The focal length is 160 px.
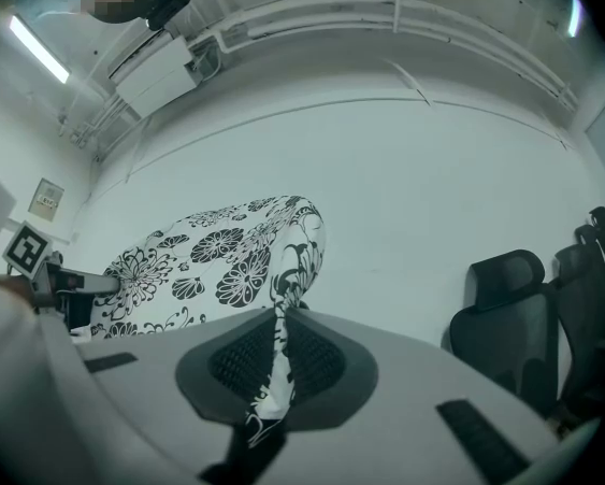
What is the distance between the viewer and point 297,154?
9.47 inches

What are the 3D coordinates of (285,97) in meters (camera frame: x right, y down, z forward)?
(-0.028, -0.285, 0.251)

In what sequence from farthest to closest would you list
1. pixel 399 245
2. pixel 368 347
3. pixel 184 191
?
pixel 184 191
pixel 399 245
pixel 368 347

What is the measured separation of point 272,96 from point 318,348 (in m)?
0.393

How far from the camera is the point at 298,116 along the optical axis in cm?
24.8

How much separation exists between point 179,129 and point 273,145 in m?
0.269

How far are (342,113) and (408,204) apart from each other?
18.8 cm

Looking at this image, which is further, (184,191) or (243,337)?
(184,191)

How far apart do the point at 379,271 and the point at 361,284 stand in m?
0.029

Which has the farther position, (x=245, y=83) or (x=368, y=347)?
(x=245, y=83)

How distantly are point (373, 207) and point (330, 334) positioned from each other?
187mm

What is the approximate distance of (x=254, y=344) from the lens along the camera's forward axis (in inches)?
3.02

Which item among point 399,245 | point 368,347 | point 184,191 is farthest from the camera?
point 184,191

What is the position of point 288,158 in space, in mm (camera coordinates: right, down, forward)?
(-21, -135, 242)

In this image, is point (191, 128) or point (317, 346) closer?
point (317, 346)

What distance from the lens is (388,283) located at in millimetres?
199

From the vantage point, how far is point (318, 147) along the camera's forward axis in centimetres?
23.6

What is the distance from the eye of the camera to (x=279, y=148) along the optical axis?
246mm

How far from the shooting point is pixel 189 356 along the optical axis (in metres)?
0.049

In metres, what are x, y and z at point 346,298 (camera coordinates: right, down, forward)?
(0.057, 0.072, 0.204)

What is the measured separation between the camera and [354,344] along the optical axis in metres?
0.066

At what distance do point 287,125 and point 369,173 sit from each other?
0.168 meters

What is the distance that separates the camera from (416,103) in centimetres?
21.1
